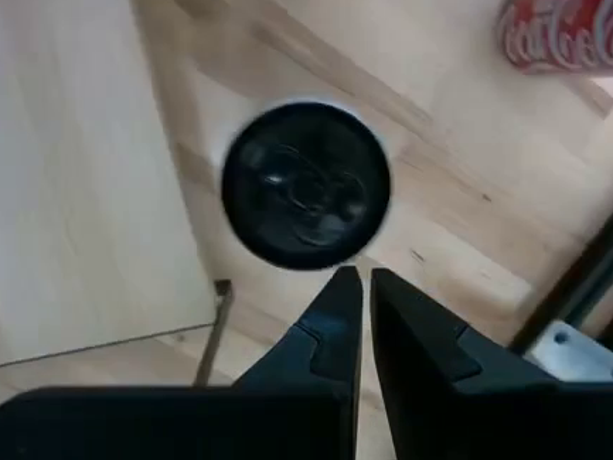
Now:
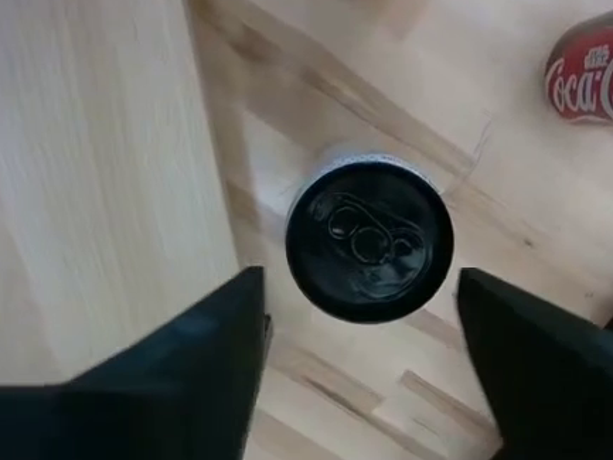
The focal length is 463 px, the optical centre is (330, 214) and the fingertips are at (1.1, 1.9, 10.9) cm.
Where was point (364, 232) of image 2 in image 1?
[301, 178]
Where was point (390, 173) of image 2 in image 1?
[325, 114]
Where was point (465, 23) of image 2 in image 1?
out of view
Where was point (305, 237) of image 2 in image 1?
[240, 184]
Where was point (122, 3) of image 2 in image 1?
out of view
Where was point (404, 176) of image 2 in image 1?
[339, 116]
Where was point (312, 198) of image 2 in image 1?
[245, 143]
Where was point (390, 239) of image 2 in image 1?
[327, 185]
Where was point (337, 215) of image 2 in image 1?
[272, 160]
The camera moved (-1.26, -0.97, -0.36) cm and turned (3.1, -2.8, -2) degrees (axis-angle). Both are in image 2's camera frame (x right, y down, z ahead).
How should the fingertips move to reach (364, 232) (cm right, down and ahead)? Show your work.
Same point in image 1: (301, 178)
Lens distortion: small
Corrected for the turn = (301, 178) rotated by (-3.1, 2.8, 2) degrees = (325, 203)
Shift in x = 325 - 364 = -39 px
Pixels from centre = 325 - 330 = -5 px
Depth = (focal length * move right - pixels from centre * move ahead) / shift = (463 * (-1.26) - (-5) * (-0.36)) / (-39) = (-583.38 - 1.8) / (-39) = -585.18 / (-39) = 15.0 cm
Right of the camera = (x - centre x) * depth / focal length = (364 - 330) * 15.0 / 463 = 1.1 cm
Down from the camera = (y - centre y) * depth / focal length = (232 - 214) * 15.0 / 463 = 0.6 cm
From the fingertips = (right, down, depth) - fingertips = (1.1, 0.6, 15.0) - (1.1, 1.9, 10.9) = (0.0, -1.3, 4.1) cm
Between the fingers? no
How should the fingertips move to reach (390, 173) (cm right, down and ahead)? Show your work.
Same point in image 1: (325, 114)
Lens distortion: small
Corrected for the turn = (325, 114) rotated by (-3.1, 2.8, 2) degrees = (351, 140)
Shift in x = 351 - 390 = -39 px
Pixels from centre = 351 - 330 = 21 px
Depth = (focal length * move right - pixels from centre * move ahead) / shift = (463 * (-1.26) - 21 * (-0.36)) / (-39) = (-583.38 - (-7.56)) / (-39) = -575.82 / (-39) = 14.8 cm
Right of the camera = (x - centre x) * depth / focal length = (390 - 330) * 14.8 / 463 = 1.9 cm
Down from the camera = (y - centre y) * depth / focal length = (173 - 214) * 14.8 / 463 = -1.3 cm
From the fingertips = (right, down, depth) - fingertips = (1.9, -1.3, 14.8) - (1.1, 1.9, 10.9) = (0.8, -3.2, 3.9) cm
Between the fingers? no
